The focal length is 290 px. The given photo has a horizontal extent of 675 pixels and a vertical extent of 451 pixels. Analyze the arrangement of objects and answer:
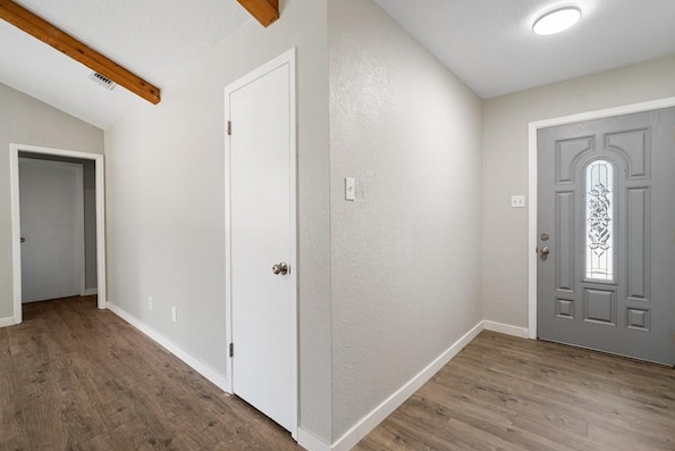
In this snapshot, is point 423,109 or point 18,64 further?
point 18,64

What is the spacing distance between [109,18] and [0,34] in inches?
54.3

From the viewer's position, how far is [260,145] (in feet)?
5.96

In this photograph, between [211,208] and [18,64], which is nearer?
[211,208]

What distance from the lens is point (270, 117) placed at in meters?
1.75

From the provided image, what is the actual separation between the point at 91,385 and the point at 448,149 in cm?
341

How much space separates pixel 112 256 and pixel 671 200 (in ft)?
19.5

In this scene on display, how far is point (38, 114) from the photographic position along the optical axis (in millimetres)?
3675

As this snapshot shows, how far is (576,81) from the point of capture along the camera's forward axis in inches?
107

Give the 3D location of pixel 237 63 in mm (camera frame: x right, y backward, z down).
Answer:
(-680, -1999, -1102)

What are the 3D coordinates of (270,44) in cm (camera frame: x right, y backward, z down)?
(-40, -176, -108)

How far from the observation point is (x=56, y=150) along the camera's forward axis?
377cm

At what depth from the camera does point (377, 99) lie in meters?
1.77

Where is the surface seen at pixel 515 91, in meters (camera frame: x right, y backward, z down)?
(1.81, -3.01, -1.36)

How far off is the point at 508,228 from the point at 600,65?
156 cm

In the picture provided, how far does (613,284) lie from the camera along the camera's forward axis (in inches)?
102

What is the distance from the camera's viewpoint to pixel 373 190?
1.75 metres

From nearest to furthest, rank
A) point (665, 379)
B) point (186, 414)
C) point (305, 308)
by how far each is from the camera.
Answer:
1. point (305, 308)
2. point (186, 414)
3. point (665, 379)

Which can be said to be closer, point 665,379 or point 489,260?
point 665,379

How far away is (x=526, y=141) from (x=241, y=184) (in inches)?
110

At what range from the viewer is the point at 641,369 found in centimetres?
235

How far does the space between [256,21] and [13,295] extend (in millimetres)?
4416

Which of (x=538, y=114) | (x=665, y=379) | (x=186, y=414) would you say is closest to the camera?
(x=186, y=414)
